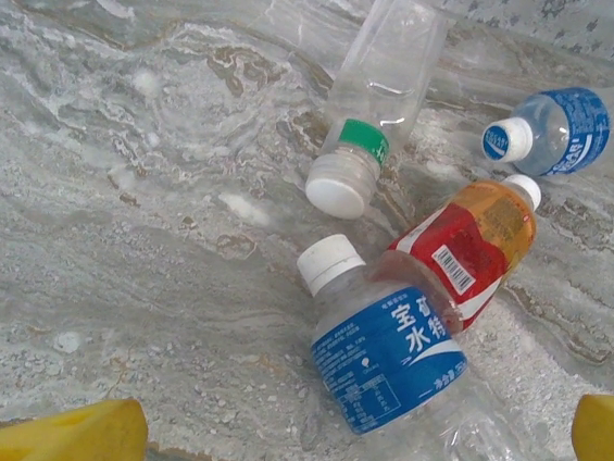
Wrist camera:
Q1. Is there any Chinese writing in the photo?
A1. Yes, there is.

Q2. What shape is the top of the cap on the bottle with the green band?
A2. Round

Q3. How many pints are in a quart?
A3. Two pints

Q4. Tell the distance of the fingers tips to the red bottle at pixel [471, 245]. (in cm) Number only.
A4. 15.0

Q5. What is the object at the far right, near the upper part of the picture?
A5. It is a clear plastic bottle with a blue label and a white cap.

